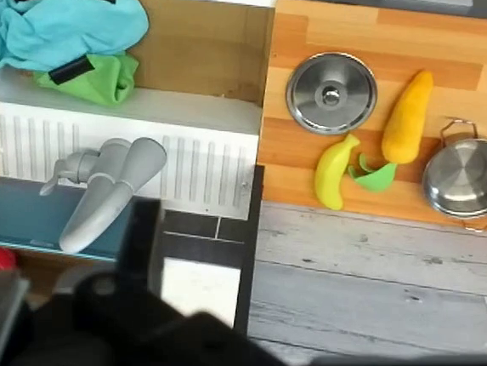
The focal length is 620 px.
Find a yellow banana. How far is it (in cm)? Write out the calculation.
Location: (333, 171)
Edge pixels: (324, 206), (341, 140)
Span in pixels = sqrt((341 - 324)^2 + (206 - 140)^2) = 68 px
Real span ≈ 8.1 cm
Distance = focal length * real span / span in pixels = 620 * 8.1 / 68 = 73.9 cm
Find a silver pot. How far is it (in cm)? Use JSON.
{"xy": [471, 175], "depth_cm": 68.0}
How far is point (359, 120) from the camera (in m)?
0.698
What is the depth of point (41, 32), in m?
0.778
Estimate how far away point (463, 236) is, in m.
0.713
